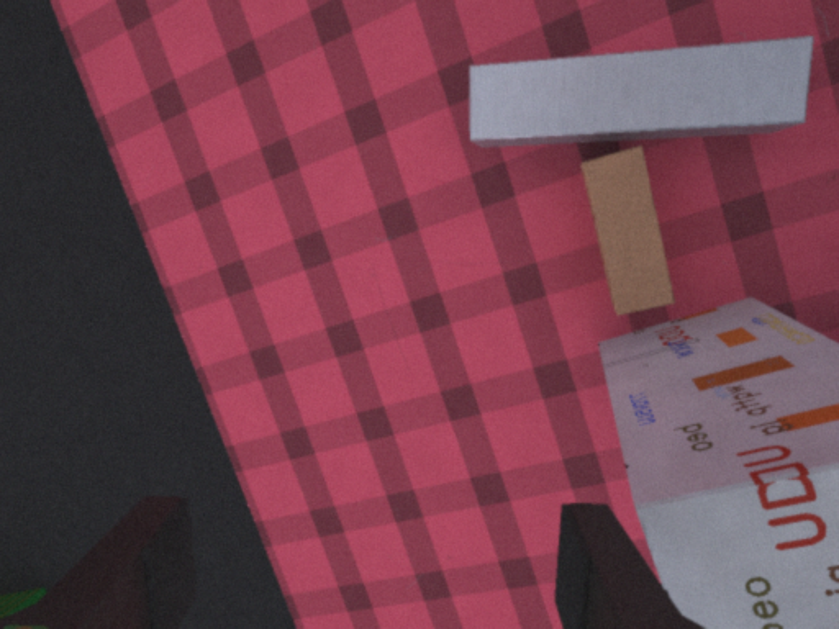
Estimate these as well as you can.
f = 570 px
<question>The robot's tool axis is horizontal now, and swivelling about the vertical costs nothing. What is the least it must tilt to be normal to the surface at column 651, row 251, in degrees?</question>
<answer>90°</answer>
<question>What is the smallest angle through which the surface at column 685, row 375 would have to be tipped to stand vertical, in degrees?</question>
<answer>0°</answer>
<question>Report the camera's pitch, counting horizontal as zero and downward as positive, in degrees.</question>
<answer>72°</answer>
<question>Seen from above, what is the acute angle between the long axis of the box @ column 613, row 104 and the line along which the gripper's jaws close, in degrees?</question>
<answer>2°</answer>
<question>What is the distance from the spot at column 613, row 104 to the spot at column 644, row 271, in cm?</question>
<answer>7 centimeters</answer>
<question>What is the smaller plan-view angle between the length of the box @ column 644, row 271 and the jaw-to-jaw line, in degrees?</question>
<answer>74°</answer>
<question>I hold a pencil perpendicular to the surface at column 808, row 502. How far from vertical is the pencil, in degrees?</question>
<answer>0°</answer>
